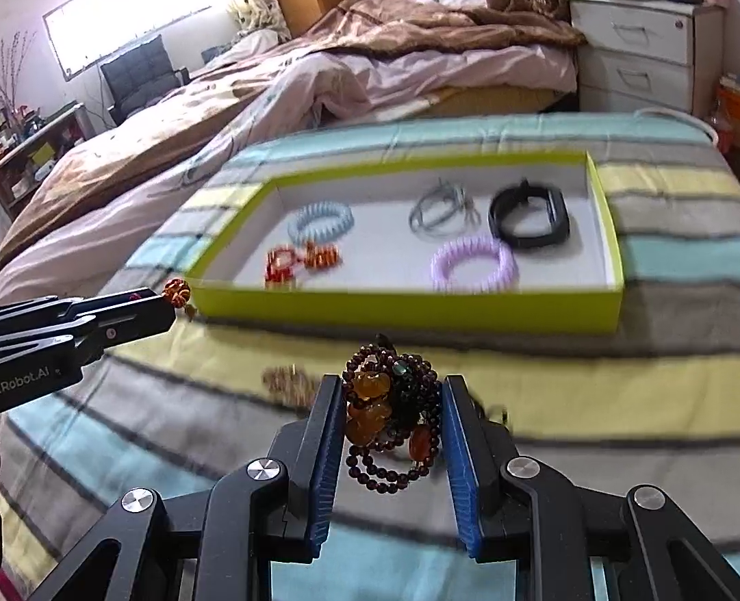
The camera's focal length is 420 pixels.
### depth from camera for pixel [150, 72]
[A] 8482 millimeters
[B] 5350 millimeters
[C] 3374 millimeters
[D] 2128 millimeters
D

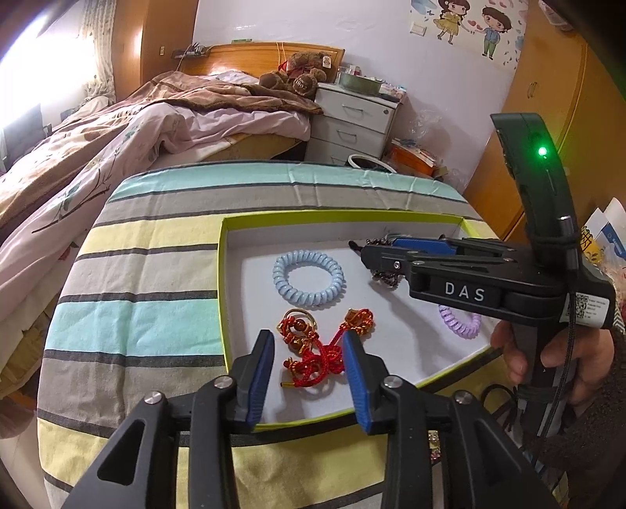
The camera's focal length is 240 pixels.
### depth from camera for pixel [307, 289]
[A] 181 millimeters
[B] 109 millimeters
A

